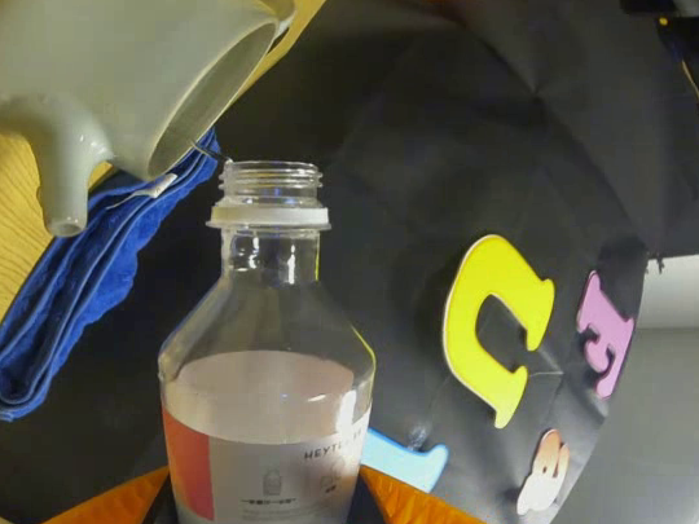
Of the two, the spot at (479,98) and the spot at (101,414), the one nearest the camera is the spot at (101,414).
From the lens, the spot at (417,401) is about 64 centimetres away.
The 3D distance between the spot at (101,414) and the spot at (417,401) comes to 47 centimetres.
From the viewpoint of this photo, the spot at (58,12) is 7 centimetres away.
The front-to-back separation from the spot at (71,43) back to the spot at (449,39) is 49 centimetres.
